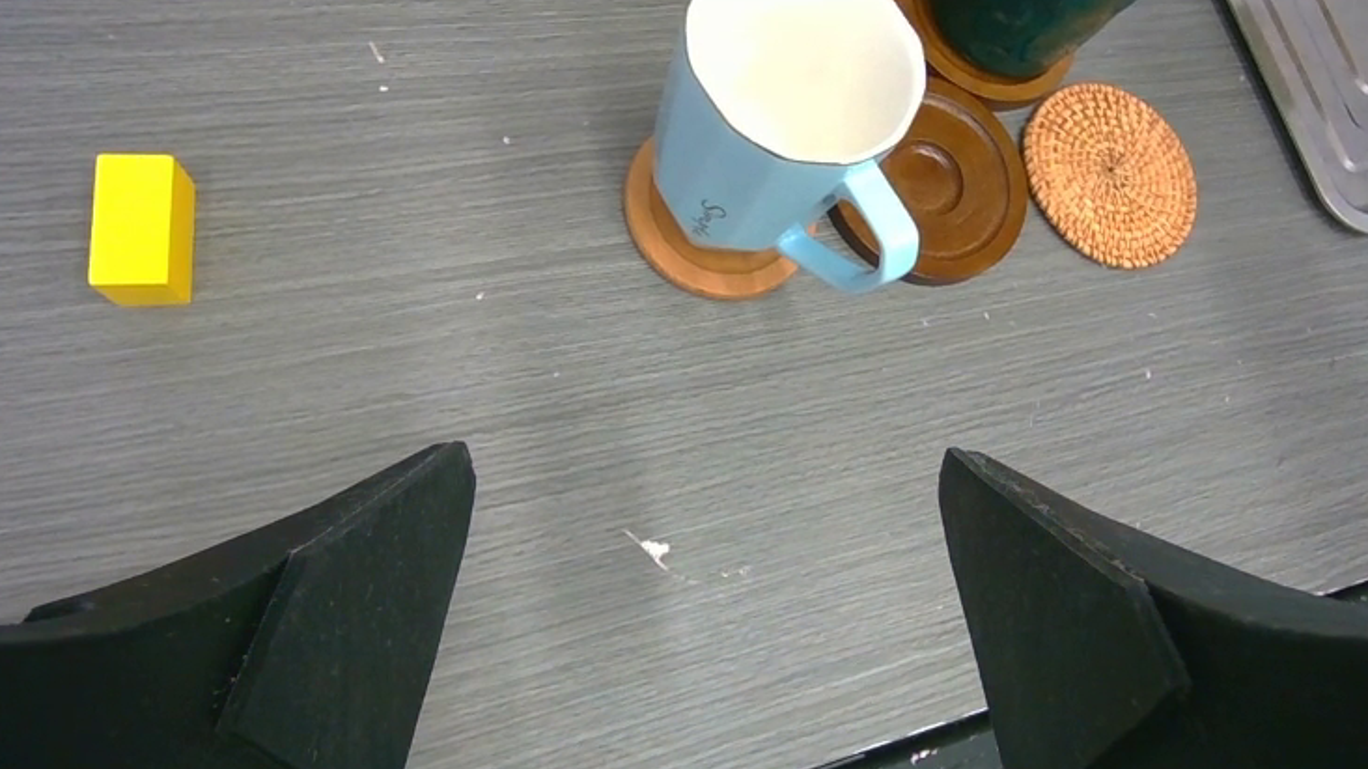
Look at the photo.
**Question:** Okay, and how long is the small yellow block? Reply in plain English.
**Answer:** Somewhere around 5.5 cm.

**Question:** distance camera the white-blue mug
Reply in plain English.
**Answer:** The depth is 26.2 cm.

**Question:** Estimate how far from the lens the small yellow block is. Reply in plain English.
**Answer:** It's roughly 28.9 cm from the lens.

